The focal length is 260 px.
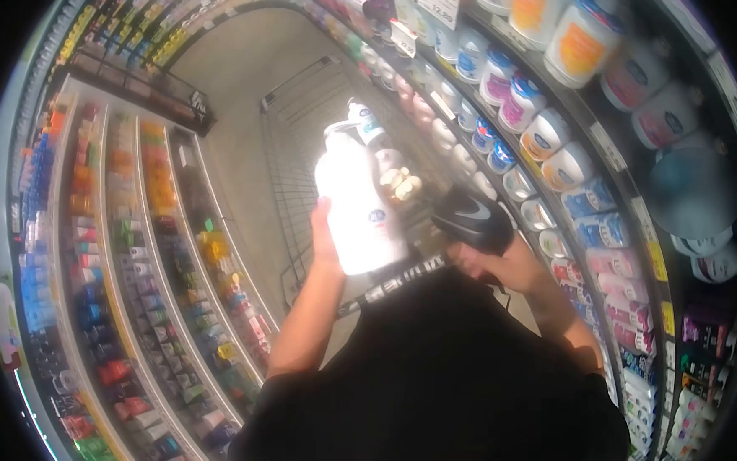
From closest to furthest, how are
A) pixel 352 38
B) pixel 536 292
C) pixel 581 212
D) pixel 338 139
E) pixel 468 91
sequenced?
pixel 536 292 < pixel 338 139 < pixel 581 212 < pixel 468 91 < pixel 352 38

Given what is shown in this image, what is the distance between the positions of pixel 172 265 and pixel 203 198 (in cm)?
62.1

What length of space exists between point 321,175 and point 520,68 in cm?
44.4

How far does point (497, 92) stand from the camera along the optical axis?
546mm

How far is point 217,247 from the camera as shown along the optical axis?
4.524 ft

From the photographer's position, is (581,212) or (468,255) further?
(581,212)

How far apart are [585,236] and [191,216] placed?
6.029ft

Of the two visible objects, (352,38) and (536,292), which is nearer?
(536,292)

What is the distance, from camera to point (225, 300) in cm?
124.4

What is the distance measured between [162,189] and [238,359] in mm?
1067

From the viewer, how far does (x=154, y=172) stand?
1134mm

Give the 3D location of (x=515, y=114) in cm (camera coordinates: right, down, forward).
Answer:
(36.2, -28.8, 51.8)

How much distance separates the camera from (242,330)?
1261 mm

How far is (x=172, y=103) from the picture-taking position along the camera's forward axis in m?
1.358

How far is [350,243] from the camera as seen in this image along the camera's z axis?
0.350 meters

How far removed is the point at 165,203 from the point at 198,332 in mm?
753

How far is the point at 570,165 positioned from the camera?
0.435m

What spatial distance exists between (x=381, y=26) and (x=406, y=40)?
0.260 meters

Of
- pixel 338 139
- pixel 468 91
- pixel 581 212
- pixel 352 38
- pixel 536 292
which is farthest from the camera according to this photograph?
pixel 352 38

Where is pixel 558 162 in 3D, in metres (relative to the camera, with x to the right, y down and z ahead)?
(0.451, -0.163, 0.474)

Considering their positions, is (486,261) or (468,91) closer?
(486,261)

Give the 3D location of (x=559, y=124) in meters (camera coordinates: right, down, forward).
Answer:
(0.422, -0.237, 0.418)

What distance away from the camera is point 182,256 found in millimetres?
1081
